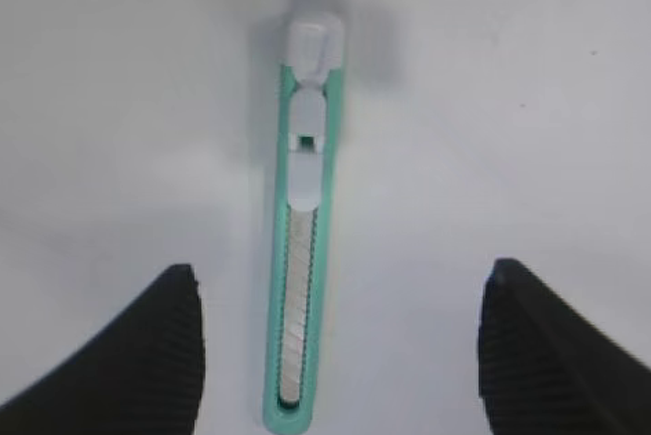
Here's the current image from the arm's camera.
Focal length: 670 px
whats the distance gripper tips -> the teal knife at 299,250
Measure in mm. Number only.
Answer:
71
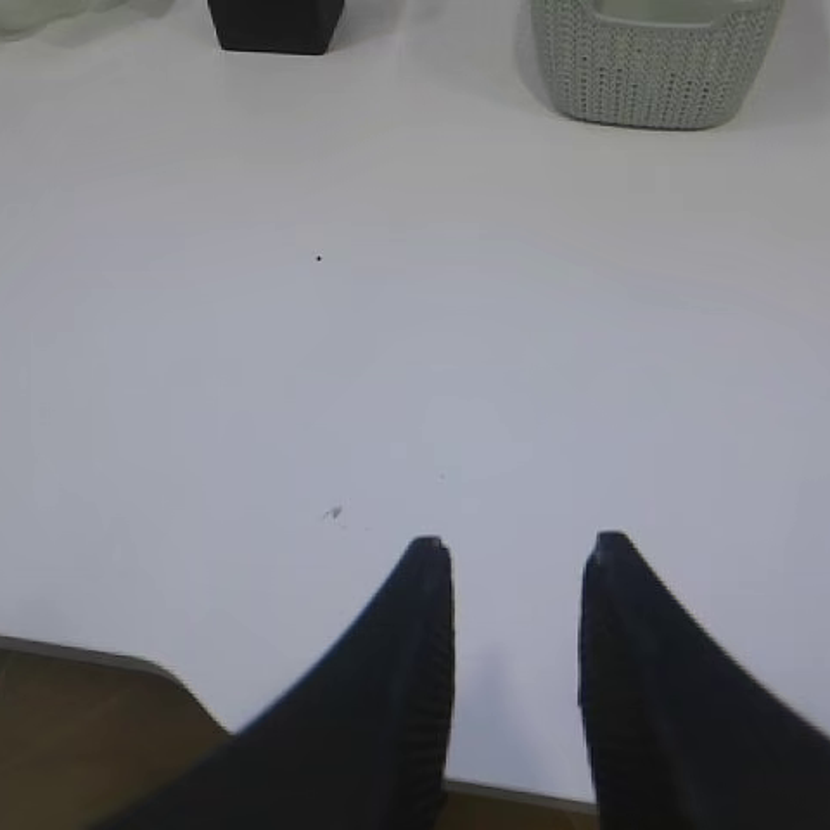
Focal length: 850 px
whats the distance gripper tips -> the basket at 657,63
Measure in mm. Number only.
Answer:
429
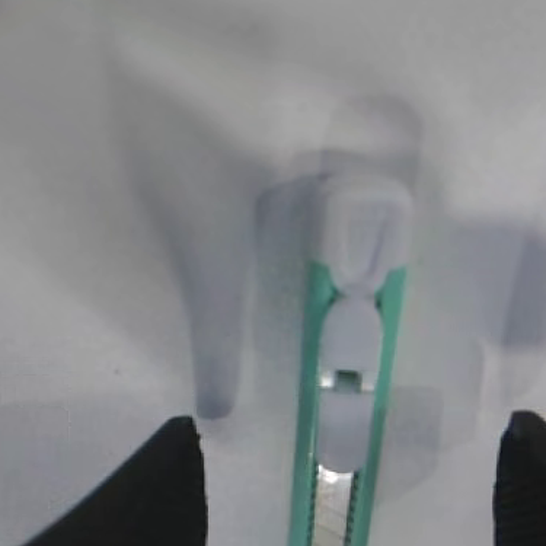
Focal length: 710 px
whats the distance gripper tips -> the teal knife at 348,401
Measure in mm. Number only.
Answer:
8
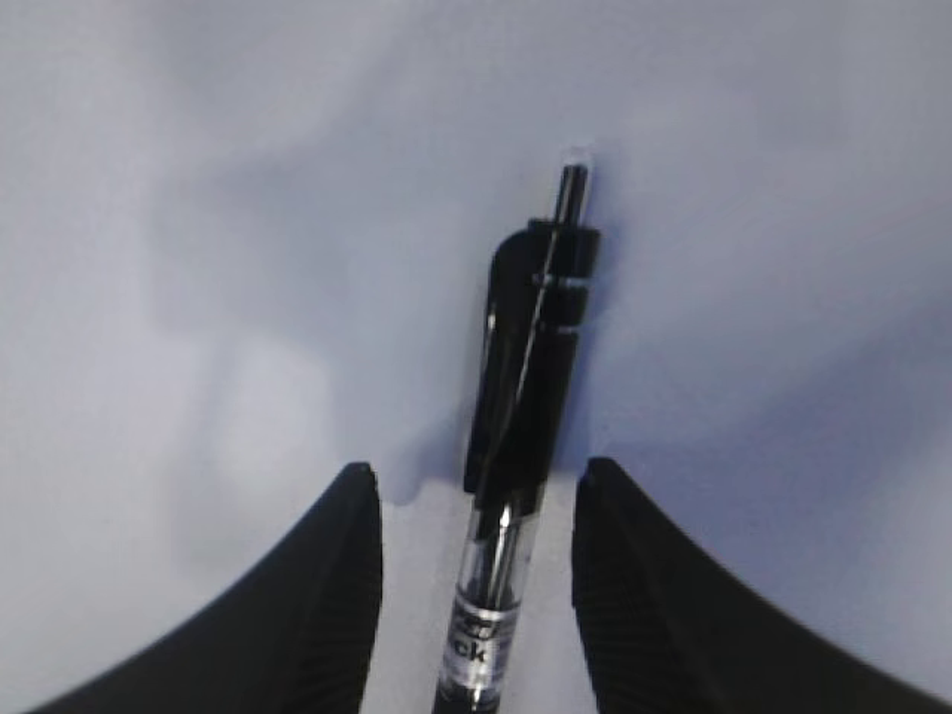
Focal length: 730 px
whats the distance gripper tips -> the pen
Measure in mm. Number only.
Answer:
10
